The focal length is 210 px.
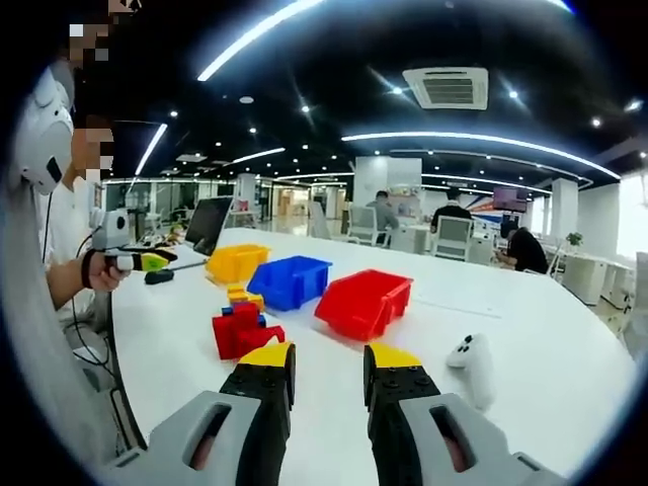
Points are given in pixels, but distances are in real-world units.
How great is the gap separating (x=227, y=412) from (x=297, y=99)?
357.4 cm

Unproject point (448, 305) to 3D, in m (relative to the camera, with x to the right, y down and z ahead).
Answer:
(0.298, 0.151, 0.462)

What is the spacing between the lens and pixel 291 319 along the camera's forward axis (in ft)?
1.287

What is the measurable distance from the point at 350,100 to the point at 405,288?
325.4 cm

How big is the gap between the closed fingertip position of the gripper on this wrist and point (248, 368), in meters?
0.068

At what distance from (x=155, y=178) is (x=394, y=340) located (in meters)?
6.511

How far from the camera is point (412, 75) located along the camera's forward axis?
1.576 m

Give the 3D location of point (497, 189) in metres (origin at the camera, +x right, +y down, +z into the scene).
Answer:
(2.487, -0.816, 2.358)

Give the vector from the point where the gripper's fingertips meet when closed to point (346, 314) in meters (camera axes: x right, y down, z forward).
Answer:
(0.018, 0.059, 0.212)

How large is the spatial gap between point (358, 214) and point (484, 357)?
292.3 cm

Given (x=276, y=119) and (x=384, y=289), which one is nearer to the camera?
(x=384, y=289)

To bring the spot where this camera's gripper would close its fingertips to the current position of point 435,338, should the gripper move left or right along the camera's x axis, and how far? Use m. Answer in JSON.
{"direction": "right", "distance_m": 0.182}

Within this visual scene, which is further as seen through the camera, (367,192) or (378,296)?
(367,192)

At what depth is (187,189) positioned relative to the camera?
464.5 cm

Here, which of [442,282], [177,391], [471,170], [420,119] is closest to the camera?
[177,391]

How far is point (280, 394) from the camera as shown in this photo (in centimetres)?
6.4

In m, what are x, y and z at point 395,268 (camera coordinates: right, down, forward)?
(0.248, 0.089, 0.773)

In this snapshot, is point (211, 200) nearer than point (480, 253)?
Yes

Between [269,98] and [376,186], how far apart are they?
122.24 inches

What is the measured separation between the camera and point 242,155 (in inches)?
186.44

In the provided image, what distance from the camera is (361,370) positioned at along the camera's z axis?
0.261m

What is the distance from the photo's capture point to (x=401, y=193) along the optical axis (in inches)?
154.92

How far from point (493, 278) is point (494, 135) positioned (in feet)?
12.135

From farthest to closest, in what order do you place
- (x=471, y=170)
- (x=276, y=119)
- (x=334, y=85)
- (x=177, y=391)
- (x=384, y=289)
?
(x=471, y=170), (x=276, y=119), (x=334, y=85), (x=384, y=289), (x=177, y=391)

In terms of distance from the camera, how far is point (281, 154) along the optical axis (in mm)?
4845

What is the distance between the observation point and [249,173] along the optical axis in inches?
190.52

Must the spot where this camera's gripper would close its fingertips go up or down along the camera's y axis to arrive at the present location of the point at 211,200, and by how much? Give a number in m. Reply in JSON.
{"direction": "up", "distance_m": 0.255}
